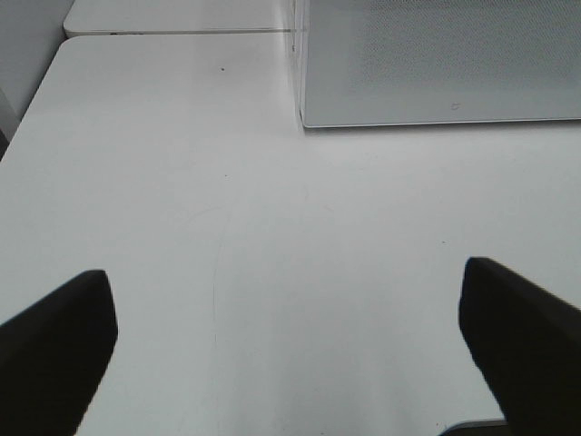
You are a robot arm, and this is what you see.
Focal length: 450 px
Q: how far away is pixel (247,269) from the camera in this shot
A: approximately 42.2 centimetres
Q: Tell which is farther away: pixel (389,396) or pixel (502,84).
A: pixel (502,84)
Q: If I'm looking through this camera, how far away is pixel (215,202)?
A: approximately 47.7 centimetres
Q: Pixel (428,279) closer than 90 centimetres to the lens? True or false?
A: true
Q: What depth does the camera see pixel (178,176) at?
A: approximately 50.1 centimetres
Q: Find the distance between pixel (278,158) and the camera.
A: approximately 52.1 centimetres
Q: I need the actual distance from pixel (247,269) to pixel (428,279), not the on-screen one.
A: approximately 16.8 centimetres
